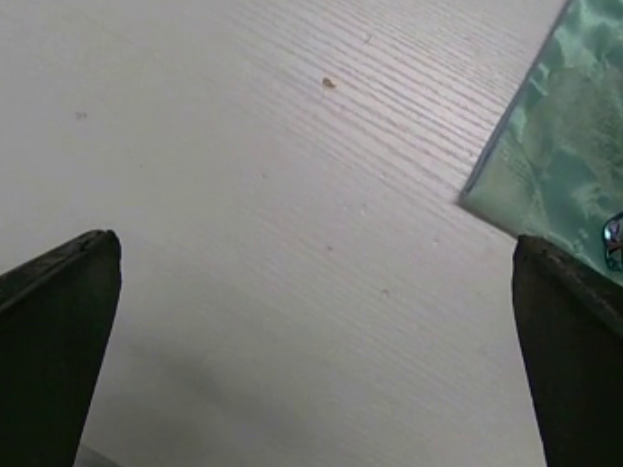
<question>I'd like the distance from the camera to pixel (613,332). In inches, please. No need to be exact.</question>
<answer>4 in.</answer>
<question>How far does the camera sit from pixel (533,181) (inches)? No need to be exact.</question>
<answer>13 in.</answer>
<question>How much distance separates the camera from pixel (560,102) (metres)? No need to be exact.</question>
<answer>0.34 m.</answer>
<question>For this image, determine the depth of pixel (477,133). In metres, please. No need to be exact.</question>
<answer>0.34 m.</answer>
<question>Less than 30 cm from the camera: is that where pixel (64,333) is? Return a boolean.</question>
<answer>True</answer>
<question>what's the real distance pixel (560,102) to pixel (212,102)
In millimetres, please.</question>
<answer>168 mm.</answer>
